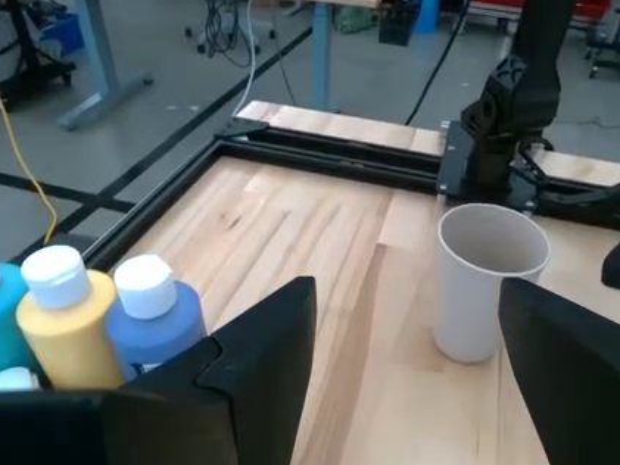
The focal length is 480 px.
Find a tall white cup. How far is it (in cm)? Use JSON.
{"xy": [497, 245], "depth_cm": 39.8}
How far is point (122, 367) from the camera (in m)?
0.26
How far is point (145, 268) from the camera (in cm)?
24.5
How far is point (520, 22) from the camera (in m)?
0.50
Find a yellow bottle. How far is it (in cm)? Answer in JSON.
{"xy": [67, 302], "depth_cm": 24.9}
